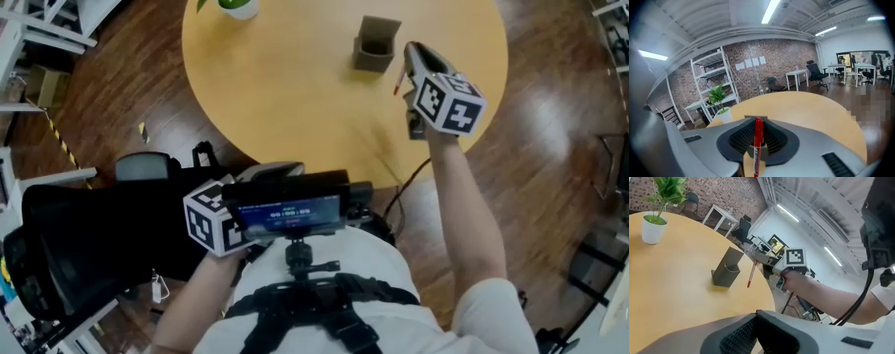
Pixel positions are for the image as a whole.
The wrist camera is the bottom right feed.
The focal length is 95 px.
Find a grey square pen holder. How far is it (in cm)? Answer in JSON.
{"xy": [726, 269], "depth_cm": 36.8}
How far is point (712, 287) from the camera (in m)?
0.359
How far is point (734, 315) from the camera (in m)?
0.327
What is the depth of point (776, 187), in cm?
285.1
